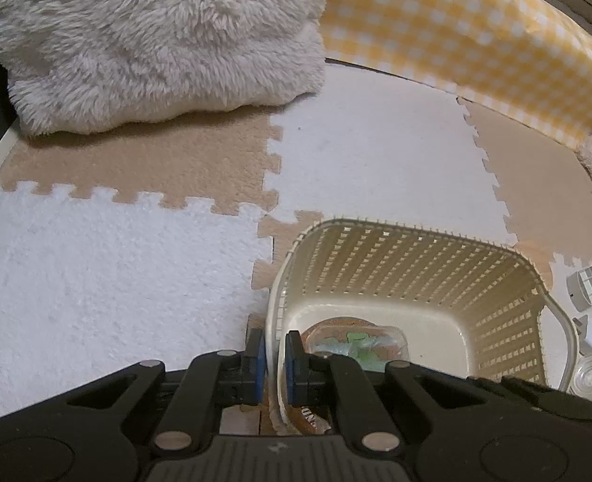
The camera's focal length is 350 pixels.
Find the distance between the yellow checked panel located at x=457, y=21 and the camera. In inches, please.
The camera is 14.5 in from the yellow checked panel located at x=457, y=21.
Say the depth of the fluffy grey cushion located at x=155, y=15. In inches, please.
Approximately 9.0 in.
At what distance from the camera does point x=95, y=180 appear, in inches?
Close to 11.3 in.
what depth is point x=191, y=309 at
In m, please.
It's roughly 0.246 m from the lens.
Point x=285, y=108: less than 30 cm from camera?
Nope.
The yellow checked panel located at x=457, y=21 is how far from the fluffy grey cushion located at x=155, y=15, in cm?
Roughly 37.5 cm in a straight line.
